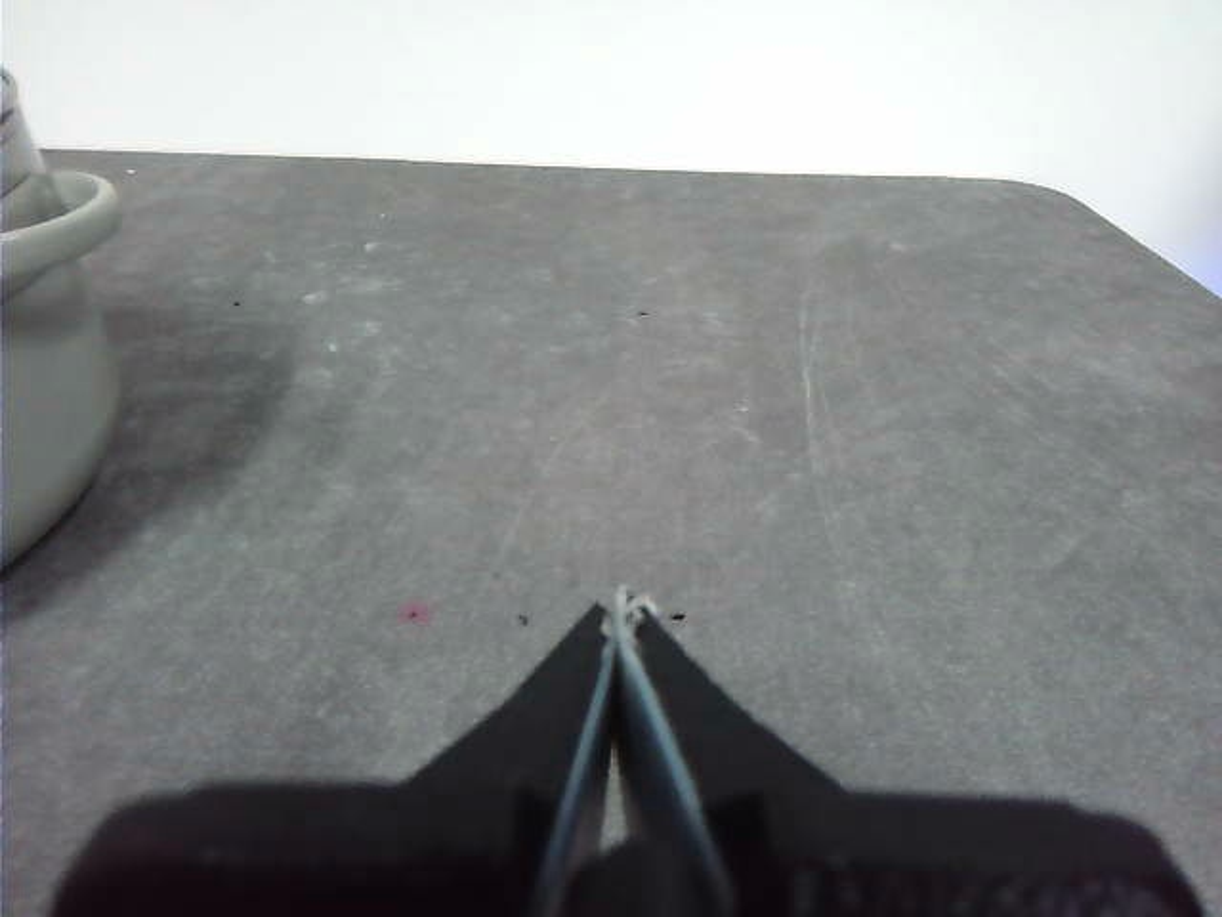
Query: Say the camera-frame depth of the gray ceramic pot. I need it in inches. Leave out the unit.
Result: 11.0
